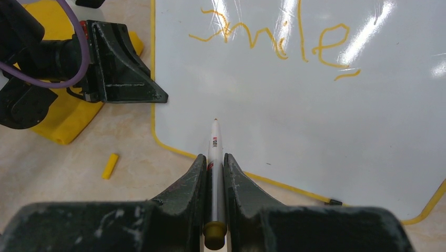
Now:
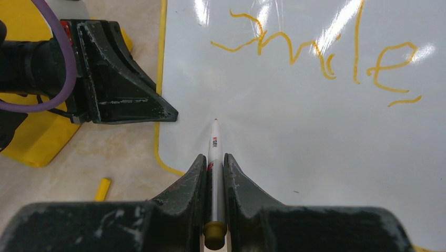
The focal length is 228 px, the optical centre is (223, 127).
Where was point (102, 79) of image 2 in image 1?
[108, 67]
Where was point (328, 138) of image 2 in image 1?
[288, 112]
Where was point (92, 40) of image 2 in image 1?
[102, 35]
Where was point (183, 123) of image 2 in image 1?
[173, 104]
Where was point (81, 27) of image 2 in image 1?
[95, 25]
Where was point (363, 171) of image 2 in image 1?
[321, 142]
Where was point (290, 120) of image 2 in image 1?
[255, 97]
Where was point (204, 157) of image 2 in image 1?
on the gripper
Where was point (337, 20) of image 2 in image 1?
[283, 9]
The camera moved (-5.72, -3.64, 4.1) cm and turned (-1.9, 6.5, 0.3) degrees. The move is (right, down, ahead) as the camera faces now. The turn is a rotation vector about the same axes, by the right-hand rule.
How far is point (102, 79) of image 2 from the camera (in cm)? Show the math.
In image 1: (108, 67)
Lens distortion: small
Without the rotation = (108, 67) rotated by (1.9, -6.5, -0.3) degrees = (72, 55)
Shift in x = 72 - 102 = -30 px
Pixels from centre = 72 - 223 = -151 px
Depth = (focal length * move right - pixels from centre * move ahead) / shift = (228 * (-5.72) - (-151) * 4.1) / (-30) = (-1304.16 - (-619.1)) / (-30) = -685.06 / (-30) = 22.8 cm
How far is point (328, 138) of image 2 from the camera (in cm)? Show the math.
In image 1: (288, 112)
Lens distortion: small
Without the rotation = (288, 112) rotated by (1.9, -6.5, -0.3) degrees = (261, 105)
Shift in x = 261 - 328 = -67 px
Pixels from centre = 261 - 223 = 38 px
Depth = (focal length * move right - pixels from centre * move ahead) / shift = (228 * (-5.72) - 38 * 4.1) / (-67) = (-1304.16 - 155.8) / (-67) = -1459.96 / (-67) = 21.8 cm
